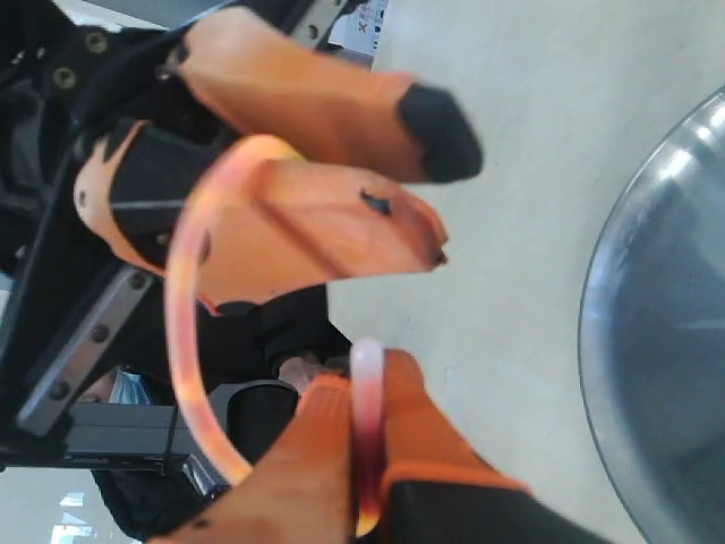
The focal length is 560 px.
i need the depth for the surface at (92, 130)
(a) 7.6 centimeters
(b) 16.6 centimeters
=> b
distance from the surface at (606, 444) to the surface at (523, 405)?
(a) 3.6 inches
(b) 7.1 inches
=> a
